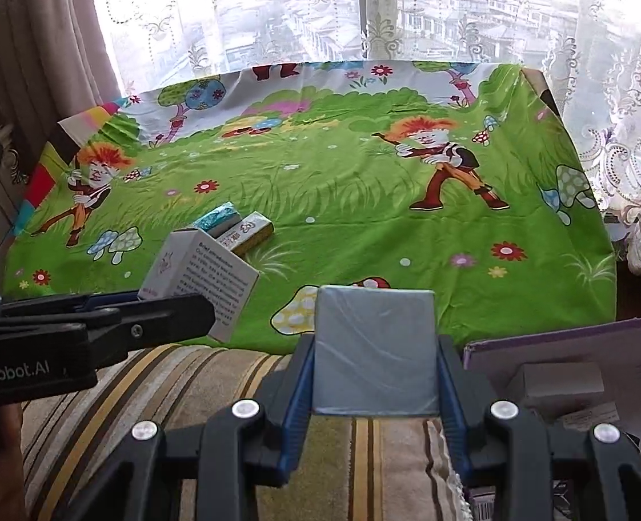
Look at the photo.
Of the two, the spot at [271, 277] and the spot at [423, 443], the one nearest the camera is the spot at [423, 443].
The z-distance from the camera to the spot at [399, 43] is 636 mm.
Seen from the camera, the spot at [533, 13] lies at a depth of 506 mm.
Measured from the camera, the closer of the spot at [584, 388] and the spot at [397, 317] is the spot at [397, 317].
